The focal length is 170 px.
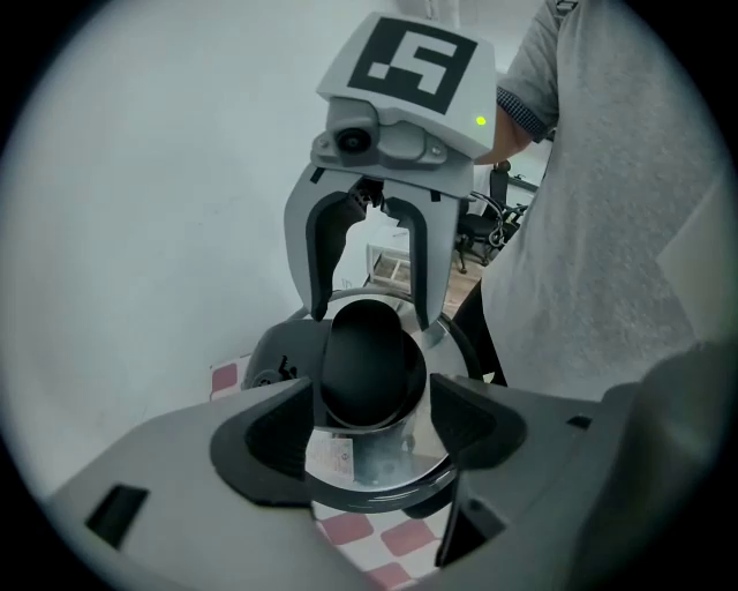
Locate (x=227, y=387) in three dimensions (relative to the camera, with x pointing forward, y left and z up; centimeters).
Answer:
(32.0, 34.5, -23.2)

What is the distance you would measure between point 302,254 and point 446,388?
0.412 ft

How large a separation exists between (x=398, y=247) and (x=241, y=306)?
1.124 m

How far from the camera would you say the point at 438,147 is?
0.311 ft

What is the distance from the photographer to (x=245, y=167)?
31.6 cm

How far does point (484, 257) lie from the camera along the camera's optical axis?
6.064 ft

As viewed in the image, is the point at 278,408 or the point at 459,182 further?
the point at 459,182

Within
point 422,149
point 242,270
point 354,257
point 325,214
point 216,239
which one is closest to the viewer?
point 422,149

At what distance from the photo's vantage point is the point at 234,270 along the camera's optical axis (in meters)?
0.377

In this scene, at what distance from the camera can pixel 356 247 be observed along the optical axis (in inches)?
47.35

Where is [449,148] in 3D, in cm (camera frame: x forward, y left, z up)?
(9.8, -5.7, 10.4)

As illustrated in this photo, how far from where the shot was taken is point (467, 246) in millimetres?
1924

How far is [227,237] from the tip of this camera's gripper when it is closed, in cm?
45.5

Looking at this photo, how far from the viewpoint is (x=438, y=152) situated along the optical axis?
96 mm

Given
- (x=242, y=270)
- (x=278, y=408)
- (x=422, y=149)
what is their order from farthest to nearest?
(x=242, y=270) > (x=422, y=149) > (x=278, y=408)

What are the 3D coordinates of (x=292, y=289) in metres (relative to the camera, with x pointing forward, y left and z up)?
(0.572, 0.270, 0.009)

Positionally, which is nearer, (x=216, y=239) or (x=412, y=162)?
(x=412, y=162)

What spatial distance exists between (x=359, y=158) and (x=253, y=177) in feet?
1.410

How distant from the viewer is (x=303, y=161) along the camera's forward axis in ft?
1.530

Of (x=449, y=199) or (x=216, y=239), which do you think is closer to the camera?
(x=449, y=199)

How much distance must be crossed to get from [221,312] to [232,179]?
325 millimetres

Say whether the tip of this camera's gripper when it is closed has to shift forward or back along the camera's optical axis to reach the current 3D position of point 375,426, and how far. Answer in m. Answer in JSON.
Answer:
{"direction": "back", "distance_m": 0.022}

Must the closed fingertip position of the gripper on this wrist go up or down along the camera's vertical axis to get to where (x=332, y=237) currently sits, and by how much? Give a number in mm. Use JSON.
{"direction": "up", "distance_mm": 99}

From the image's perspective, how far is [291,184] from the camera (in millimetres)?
459

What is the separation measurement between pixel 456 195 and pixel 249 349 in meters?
0.591

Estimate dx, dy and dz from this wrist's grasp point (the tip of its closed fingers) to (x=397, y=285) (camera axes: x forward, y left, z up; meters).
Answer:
(1.416, -0.232, 0.107)

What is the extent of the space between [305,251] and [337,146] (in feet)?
0.255
